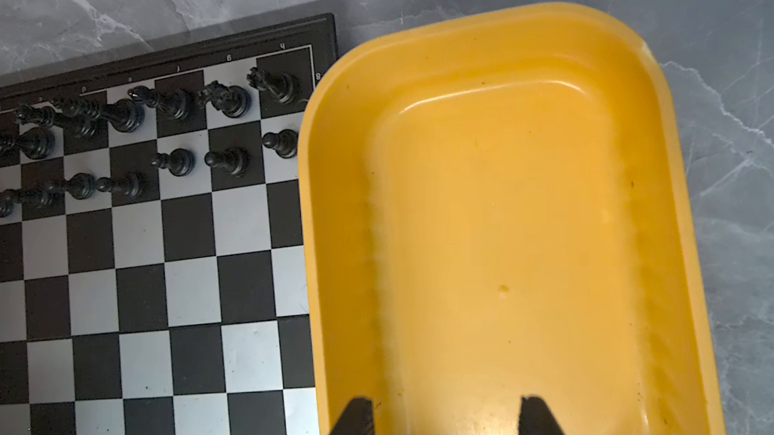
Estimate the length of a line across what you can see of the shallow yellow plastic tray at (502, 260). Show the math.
Real size ≈ 16.1 cm
Edge pixels: (313, 337), (700, 281)
Size in pixels = √((700 - 313)² + (337 - 281)²) = 391 px
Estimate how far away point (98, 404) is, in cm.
27.8
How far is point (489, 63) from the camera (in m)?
0.238
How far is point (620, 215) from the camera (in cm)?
23.9
